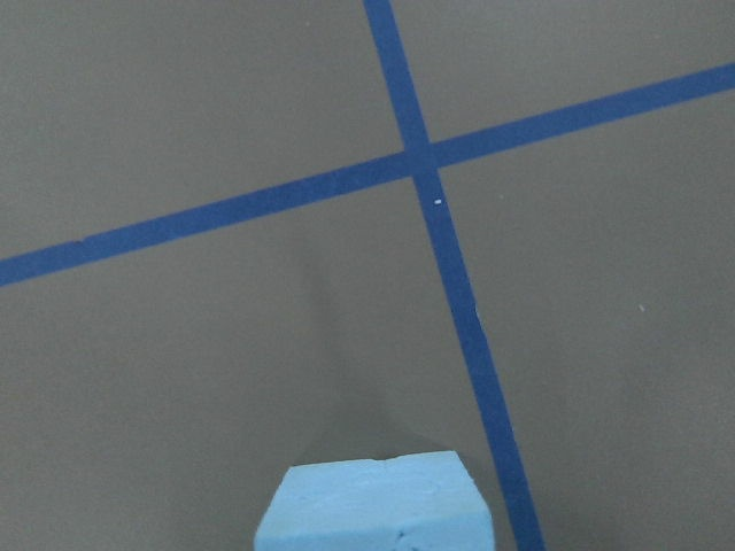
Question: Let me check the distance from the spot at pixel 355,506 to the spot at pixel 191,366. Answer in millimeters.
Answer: 82 millimetres

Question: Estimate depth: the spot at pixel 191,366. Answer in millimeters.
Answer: 194 millimetres

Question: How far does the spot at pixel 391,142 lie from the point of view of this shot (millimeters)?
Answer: 196 millimetres

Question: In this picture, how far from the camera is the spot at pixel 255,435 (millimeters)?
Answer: 194 millimetres

